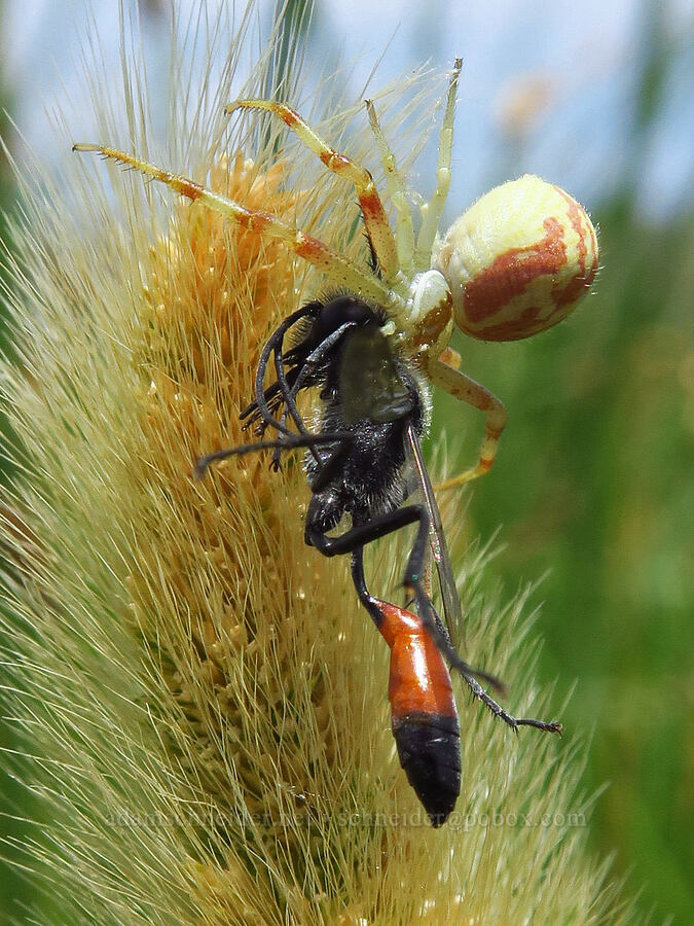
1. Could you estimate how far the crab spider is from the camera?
Approx. 5.3 cm.
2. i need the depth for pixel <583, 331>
Approx. 6.7 cm.
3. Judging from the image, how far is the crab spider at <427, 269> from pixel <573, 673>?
Approx. 1.7 cm.
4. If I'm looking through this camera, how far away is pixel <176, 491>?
Approx. 4.5 cm.
